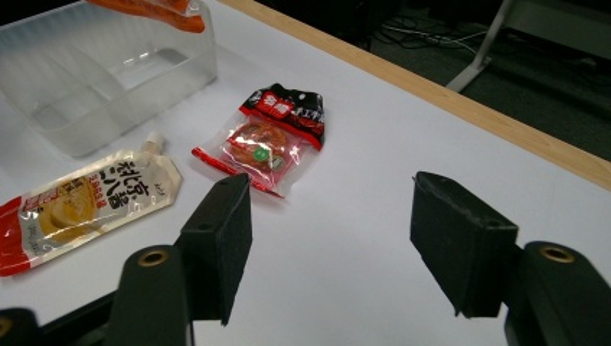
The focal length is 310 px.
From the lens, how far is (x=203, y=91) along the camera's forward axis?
1.388 ft

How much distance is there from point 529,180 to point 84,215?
0.456 m

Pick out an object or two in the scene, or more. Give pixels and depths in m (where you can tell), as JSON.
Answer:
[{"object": "red packet", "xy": [270, 142], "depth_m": 0.342}, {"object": "clear box", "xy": [108, 71]}, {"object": "pouch", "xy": [79, 206], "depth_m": 0.292}]

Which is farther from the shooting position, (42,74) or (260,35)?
(260,35)

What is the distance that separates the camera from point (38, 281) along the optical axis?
10.35 inches

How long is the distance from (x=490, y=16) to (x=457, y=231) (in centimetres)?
231.0

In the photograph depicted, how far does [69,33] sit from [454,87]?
1.529 metres

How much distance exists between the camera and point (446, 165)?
13.97 inches

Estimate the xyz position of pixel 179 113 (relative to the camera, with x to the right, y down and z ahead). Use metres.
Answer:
(-0.159, -0.076, 0.395)

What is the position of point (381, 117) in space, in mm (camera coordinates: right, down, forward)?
(98, -71, 401)

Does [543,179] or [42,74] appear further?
[42,74]

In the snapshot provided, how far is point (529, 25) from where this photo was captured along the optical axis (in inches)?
56.20

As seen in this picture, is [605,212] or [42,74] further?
[42,74]

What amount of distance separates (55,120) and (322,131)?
0.329m

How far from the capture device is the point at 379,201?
32.3 centimetres

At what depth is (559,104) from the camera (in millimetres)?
1500

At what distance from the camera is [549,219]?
0.313 meters

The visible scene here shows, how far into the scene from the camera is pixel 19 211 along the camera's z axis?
29.3 centimetres
